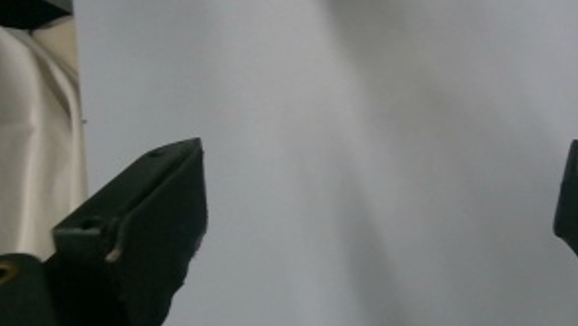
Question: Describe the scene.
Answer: A plain, pale grey-white surface with soft shadows fills most of the view. Dark gripper parts reach in from the left and right edges. Cream-coloured, folded material that looks like fabric is visible at the far left.

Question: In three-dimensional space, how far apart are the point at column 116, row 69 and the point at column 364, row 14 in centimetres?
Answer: 16.0 cm

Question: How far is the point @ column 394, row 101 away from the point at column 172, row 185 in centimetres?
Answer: 18.2 cm

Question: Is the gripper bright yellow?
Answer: No, it's dark.

